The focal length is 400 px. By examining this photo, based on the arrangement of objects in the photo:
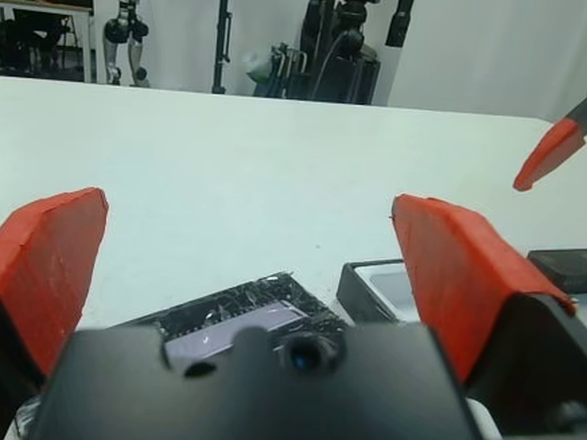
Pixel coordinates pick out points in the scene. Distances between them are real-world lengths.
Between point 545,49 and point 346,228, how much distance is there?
255.4cm

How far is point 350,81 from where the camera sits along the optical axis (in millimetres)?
1384

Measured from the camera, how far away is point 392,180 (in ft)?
1.315

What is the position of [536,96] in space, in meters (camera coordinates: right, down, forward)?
(1.342, -0.684, 2.423)

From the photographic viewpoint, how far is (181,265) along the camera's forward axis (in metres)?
0.211

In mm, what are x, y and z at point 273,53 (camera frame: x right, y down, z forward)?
(-84, -689, 1712)

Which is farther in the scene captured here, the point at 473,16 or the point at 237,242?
the point at 473,16

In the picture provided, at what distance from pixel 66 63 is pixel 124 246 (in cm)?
248.1

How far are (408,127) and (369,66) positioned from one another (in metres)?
0.859

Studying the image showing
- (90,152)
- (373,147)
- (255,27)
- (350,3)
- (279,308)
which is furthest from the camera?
(255,27)

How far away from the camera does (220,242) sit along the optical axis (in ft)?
0.791

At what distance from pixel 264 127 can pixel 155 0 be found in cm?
164.2

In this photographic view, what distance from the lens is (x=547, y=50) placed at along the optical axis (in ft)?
7.585

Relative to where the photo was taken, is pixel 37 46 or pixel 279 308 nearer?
pixel 279 308

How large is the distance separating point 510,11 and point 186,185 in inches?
95.55

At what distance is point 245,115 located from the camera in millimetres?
546

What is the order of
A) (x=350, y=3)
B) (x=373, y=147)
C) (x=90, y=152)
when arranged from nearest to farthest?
(x=90, y=152) < (x=373, y=147) < (x=350, y=3)

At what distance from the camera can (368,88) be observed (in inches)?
55.83

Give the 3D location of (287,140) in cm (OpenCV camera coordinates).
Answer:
(-0.7, -8.9, 46.3)

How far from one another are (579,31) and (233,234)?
2742mm

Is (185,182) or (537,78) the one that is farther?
(537,78)

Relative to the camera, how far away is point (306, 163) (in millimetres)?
405

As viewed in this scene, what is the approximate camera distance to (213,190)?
309 millimetres
